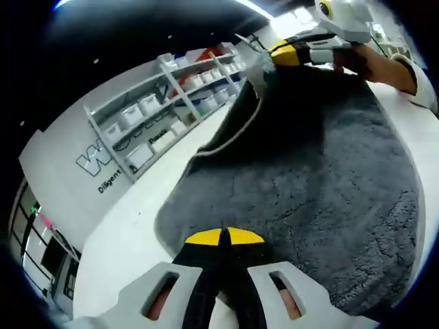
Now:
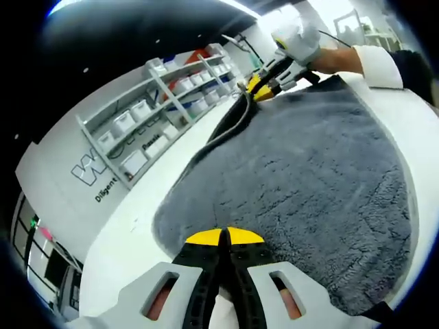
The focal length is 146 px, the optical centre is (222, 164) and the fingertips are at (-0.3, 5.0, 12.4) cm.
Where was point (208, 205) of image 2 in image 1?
[213, 204]
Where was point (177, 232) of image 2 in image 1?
[179, 230]
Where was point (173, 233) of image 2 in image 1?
[176, 230]
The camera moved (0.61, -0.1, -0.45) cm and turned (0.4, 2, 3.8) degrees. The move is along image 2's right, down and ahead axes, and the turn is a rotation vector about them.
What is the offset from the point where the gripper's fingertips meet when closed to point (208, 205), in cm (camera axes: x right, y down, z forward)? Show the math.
Match in image 1: (213, 204)
Lens distortion: small
Without the rotation = (213, 204) rotated by (-0.4, -2, -3.8) degrees = (211, 206)
Parallax in x = 211 - 208 = 3 px, too small to triangulate
Depth ≈ 15.6 cm
Right of the camera = (x - centre x) * depth / focal length = (208 - 222) * 15.6 / 146 = -1.5 cm
Down from the camera = (y - centre y) * depth / focal length = (205 - 164) * 15.6 / 146 = 4.4 cm
From the fingertips = (right, down, depth) - fingertips = (-1.5, 4.4, 15.6) - (-0.3, 5.0, 12.4) = (-1.2, -0.6, 3.2) cm
Between the fingers? no
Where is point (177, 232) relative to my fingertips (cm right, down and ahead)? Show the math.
Match in image 1: (179, 230)
Lens distortion: too large to triangulate
Depth ≈ 15.2 cm
Right of the camera ≈ -5.2 cm
Down from the camera ≈ 7.9 cm
From the fingertips = (right, down, depth) - fingertips = (-5.2, 7.9, 15.2) - (-0.3, 5.0, 12.4) = (-4.9, 2.9, 2.8) cm
Between the fingers? no
